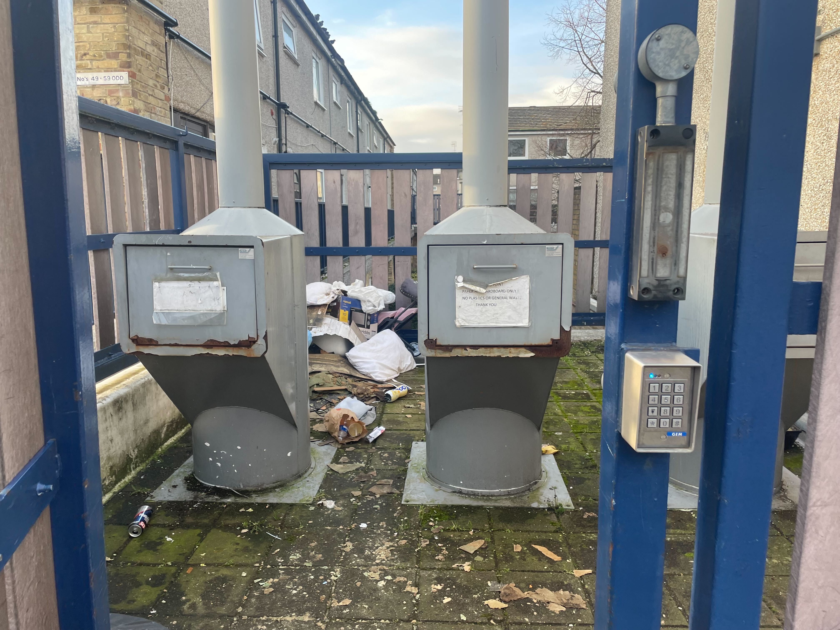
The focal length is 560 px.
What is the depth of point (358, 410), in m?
4.668
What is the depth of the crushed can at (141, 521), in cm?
304.9
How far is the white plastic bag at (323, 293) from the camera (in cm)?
606.6
